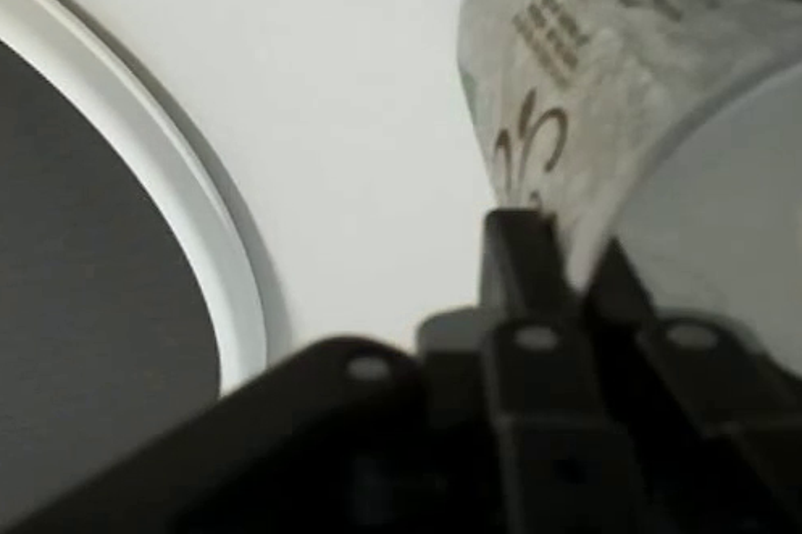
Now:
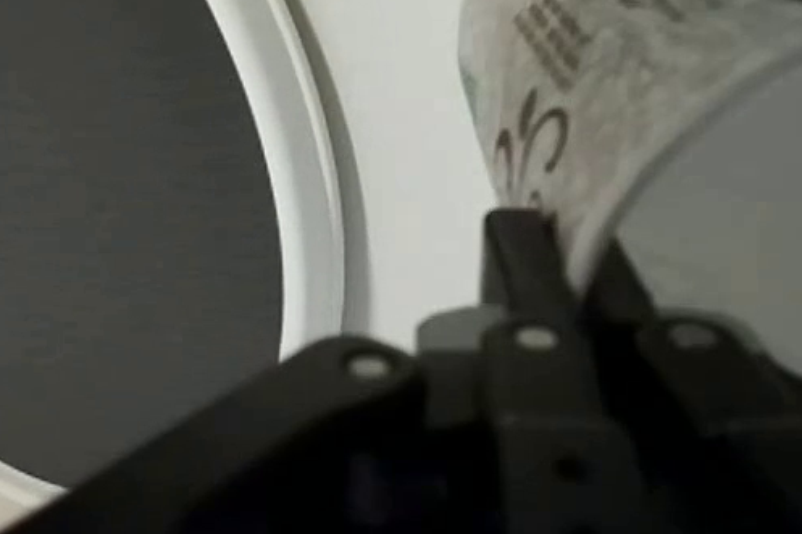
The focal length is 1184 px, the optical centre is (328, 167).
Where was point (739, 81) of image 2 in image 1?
moved
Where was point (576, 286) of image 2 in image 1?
on the gripper
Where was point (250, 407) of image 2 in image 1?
on the gripper
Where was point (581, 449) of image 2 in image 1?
on the gripper
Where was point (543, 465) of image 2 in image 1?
on the gripper
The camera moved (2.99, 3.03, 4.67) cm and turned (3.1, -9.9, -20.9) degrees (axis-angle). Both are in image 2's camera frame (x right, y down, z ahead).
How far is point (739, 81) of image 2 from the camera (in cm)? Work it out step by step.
Match in image 1: it moved, so can't triangulate
Estimated depth ≈ 14.2 cm
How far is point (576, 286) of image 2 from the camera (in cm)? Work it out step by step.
Match in image 1: it moves with the camera, so can't triangulate
Estimated depth ≈ 14.6 cm
